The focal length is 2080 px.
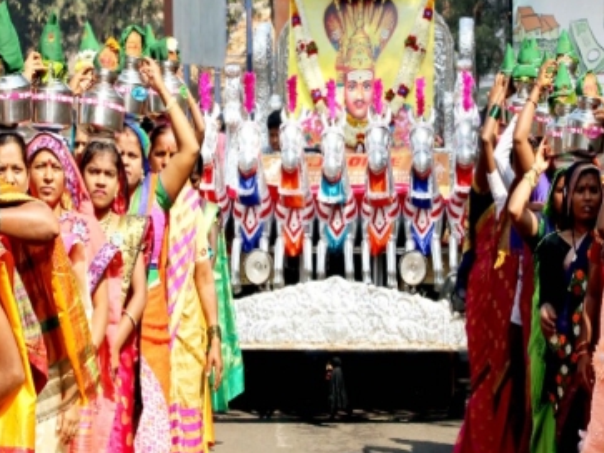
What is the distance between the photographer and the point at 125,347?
823cm

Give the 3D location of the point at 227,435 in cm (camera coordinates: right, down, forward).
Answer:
(-50, 140, 1399)

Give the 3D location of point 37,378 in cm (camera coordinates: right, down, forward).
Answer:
(-78, 45, 614)

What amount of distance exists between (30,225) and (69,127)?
3.35 m

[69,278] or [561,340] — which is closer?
[69,278]

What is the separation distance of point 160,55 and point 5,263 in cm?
764

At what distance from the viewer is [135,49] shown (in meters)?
11.1

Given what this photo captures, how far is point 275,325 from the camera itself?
1436cm

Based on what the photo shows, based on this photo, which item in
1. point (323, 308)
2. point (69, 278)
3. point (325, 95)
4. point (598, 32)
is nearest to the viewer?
point (69, 278)

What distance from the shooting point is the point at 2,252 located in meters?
5.02

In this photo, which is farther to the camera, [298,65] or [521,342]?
[298,65]

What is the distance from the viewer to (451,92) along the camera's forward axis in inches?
844

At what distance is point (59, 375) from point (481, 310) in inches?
212

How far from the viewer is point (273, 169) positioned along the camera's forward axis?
52.8 ft

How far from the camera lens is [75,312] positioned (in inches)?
256

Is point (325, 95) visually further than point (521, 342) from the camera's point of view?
Yes

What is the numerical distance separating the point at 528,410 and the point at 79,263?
4106mm

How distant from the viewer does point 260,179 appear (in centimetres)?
1544

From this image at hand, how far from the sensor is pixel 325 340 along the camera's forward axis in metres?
14.3

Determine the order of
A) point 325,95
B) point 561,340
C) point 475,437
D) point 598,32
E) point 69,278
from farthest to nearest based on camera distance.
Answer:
point 598,32 → point 325,95 → point 475,437 → point 561,340 → point 69,278

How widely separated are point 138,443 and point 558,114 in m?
3.10

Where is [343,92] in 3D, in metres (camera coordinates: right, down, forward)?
(0.44, -1.40, 21.80)

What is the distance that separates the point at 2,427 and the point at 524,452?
5.55m
